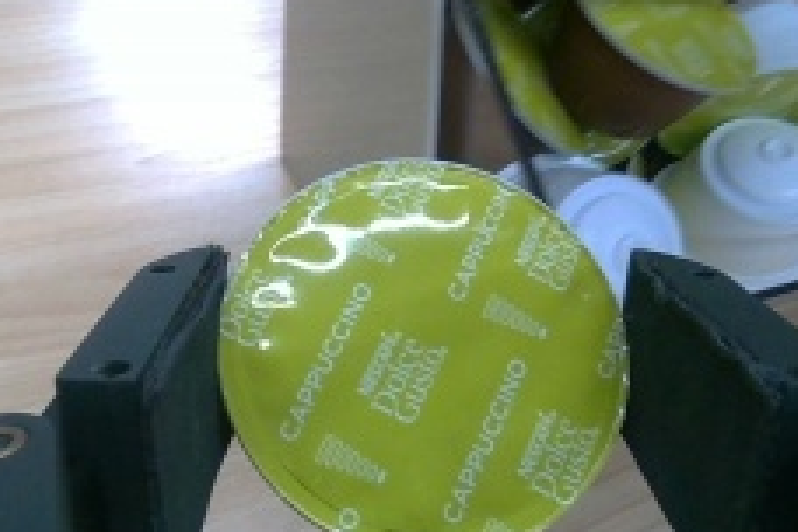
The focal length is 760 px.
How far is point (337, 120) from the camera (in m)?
0.234
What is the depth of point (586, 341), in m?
0.090
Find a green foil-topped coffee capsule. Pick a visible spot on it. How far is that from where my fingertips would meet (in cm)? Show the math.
Where the fingertips would meet: at (411, 286), depth ≈ 10.8 cm
Green foil-topped coffee capsule: at (421, 344), depth ≈ 8.6 cm
Ahead = object depth − fingertip depth = 8.6 − 10.8 = -2.2 cm
Right of the fingertips ≈ 0.0 cm
Down from the fingertips ≈ 0.8 cm
Total distance = √(ahead² + right² + down²) = √((-2.2)² + 0.0² + 0.8²) = 2.3 cm
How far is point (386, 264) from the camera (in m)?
0.089
